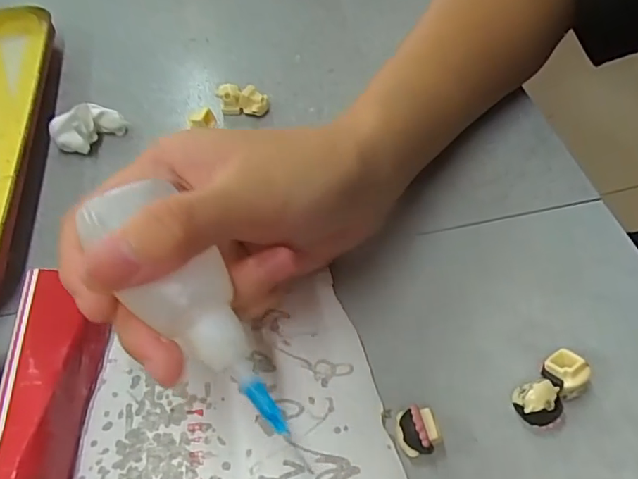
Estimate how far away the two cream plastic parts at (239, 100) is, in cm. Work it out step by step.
Opposite edges: (216, 96), (268, 99)
Physical size ≈ 3.0 cm
Size in pixels = √((268 − 216)² + (99 − 96)²) = 52 px
Focal length ≈ 520 px
Distance from the camera = focal length × physical size / size in pixels = 520 × 3.0 / 52 = 30.0 cm
